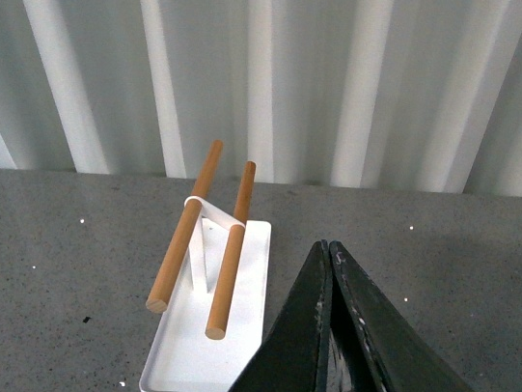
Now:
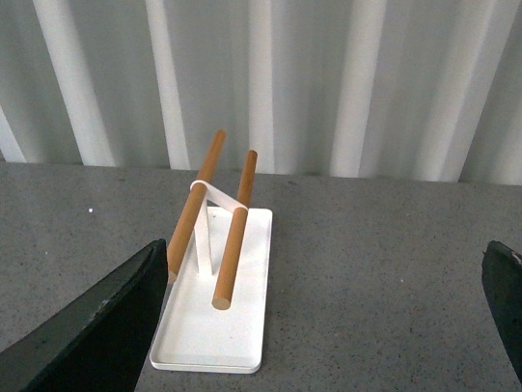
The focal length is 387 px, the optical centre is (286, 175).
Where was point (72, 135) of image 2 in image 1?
[65, 141]
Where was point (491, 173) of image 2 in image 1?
[497, 184]
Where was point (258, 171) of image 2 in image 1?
[256, 180]
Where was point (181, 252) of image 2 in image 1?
[172, 280]
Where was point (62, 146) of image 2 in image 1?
[54, 152]
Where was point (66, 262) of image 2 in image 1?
[54, 277]
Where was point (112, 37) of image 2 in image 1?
[106, 40]
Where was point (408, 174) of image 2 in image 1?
[411, 184]
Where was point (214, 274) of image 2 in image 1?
[209, 293]
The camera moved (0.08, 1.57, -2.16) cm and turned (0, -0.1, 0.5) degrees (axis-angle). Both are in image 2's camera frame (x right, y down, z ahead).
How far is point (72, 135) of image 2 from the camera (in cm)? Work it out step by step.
Same point in image 1: (65, 141)
Lens distortion: small
With the camera's turn undone = (65, 141) rotated by (0, 0.1, -0.5) degrees = (66, 143)
Parallax in y = 143 − 135 = 8 px, too small to triangulate
Estimated depth ≈ 67.9 cm
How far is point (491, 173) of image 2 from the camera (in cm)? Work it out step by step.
Same point in image 1: (497, 184)
Lens distortion: small
With the camera's turn undone = (497, 184) rotated by (0, 0.1, -0.5) degrees = (498, 182)
Parallax in y = 182 − 173 = 9 px, too small to triangulate
Estimated depth ≈ 72.6 cm
